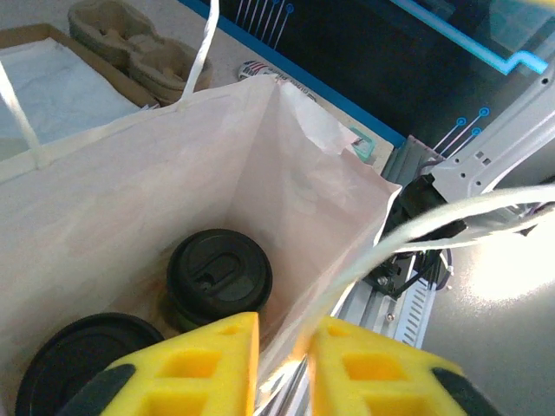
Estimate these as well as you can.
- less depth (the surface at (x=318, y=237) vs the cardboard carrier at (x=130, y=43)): The surface at (x=318, y=237)
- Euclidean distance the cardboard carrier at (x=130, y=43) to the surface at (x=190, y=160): 37.5cm
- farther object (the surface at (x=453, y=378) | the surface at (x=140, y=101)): The surface at (x=140, y=101)
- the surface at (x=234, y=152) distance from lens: 25.7cm
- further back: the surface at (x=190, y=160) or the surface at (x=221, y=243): The surface at (x=221, y=243)
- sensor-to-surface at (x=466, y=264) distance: 57.9cm
